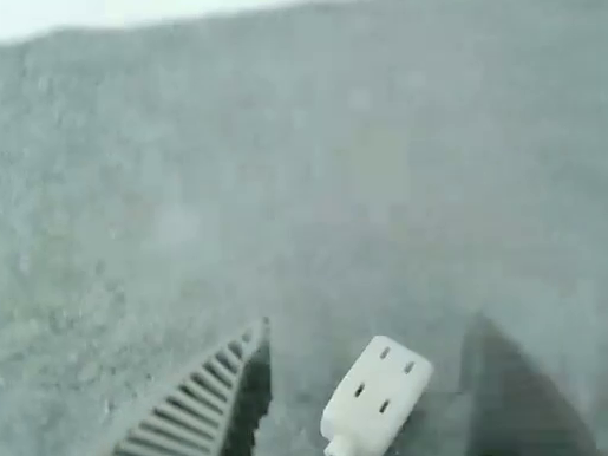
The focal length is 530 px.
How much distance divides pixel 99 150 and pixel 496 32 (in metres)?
0.279

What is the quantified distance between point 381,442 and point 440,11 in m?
0.316

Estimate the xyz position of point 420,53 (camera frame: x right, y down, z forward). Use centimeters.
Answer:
(8.0, -11.9, 36.6)

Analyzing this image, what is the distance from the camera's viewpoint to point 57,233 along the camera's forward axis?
11.72 inches

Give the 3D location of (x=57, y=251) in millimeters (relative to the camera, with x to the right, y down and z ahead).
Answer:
(-131, 12, 291)

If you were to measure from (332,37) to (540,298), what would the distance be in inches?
9.10

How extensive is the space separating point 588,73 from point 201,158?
10.14 inches

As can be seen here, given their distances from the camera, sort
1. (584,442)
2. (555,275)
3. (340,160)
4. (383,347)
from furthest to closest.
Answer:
1. (340,160)
2. (555,275)
3. (383,347)
4. (584,442)

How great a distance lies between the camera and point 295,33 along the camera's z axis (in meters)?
0.385

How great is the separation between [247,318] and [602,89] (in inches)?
10.62

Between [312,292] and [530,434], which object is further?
[312,292]

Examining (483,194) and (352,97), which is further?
(352,97)

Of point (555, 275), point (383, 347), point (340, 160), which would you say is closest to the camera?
point (383, 347)

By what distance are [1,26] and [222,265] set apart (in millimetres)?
259

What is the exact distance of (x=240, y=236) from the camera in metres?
0.289

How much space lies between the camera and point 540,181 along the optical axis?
0.982 ft

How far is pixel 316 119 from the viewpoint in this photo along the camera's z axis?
13.23 inches

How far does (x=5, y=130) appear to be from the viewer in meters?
0.346

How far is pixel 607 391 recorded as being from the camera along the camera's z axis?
0.756 feet

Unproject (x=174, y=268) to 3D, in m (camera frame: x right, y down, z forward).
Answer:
(-0.067, 0.021, 0.280)

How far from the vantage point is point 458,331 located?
251 mm

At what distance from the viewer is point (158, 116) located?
0.345 m
